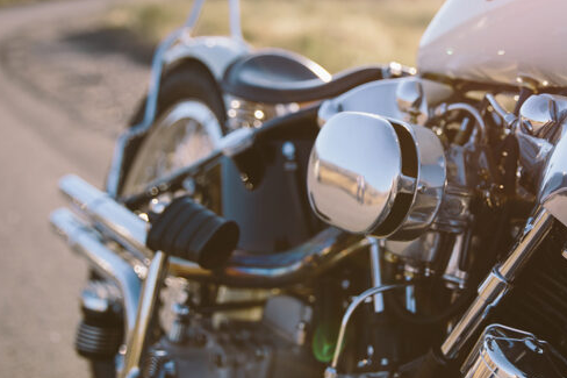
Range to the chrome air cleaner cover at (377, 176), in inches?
39.3
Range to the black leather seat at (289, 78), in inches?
58.1
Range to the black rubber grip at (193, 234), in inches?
47.8
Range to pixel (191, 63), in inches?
64.8
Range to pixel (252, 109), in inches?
56.5
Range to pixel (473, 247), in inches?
42.2
